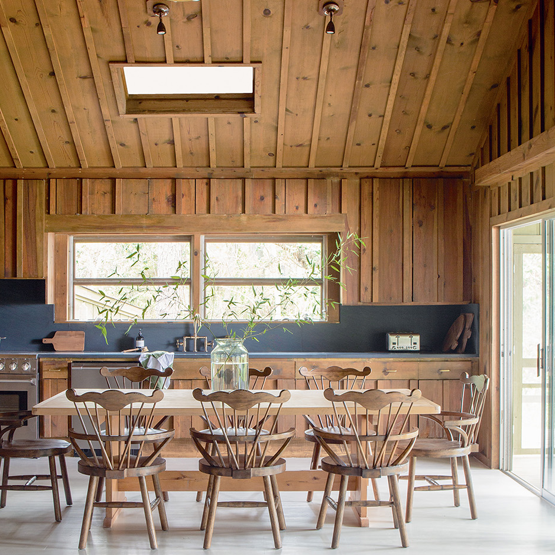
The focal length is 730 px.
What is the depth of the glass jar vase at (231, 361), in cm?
468.4
